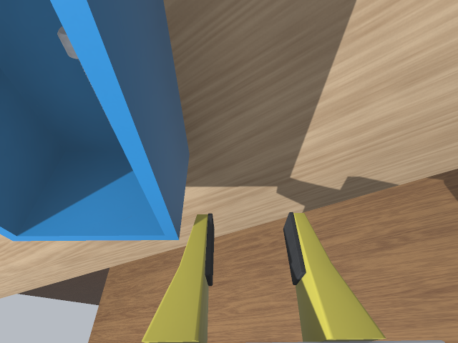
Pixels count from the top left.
The bin at <71, 131> has a depth from the camera of 11.9 centimeters.
Seen from the camera, the spot at pixel <361, 62> lies at a depth of 9.6 centimeters.
From the look of it, the spot at pixel <39, 95> is 10.2 centimeters from the camera.
